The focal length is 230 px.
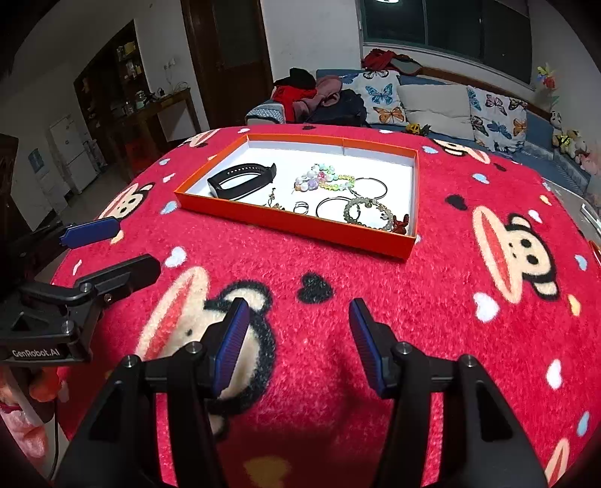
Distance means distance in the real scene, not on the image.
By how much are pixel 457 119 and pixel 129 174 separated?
10.938 feet

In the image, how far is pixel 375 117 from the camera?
1.33 m

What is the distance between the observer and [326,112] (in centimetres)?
128.9

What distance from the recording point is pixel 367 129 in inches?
17.00

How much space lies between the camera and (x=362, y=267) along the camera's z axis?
0.20 metres

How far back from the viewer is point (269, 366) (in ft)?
0.48

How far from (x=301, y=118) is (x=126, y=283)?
1470 millimetres

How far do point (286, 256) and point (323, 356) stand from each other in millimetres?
101

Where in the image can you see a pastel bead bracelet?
[323,178]

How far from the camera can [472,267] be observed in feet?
0.61

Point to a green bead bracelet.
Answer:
[366, 214]

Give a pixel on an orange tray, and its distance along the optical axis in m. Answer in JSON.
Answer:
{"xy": [301, 224], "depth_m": 0.220}

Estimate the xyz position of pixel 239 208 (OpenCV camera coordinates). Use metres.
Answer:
(-0.067, -0.040, 0.240)

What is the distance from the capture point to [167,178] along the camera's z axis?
385 mm

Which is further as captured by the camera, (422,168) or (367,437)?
(422,168)

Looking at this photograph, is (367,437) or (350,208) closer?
(367,437)

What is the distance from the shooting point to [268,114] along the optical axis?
3.856 feet

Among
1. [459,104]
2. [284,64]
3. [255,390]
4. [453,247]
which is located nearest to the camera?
[255,390]

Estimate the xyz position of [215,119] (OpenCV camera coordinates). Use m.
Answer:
(-0.966, -1.400, 2.174)

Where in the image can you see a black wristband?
(242, 180)

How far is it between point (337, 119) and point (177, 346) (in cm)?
142.2
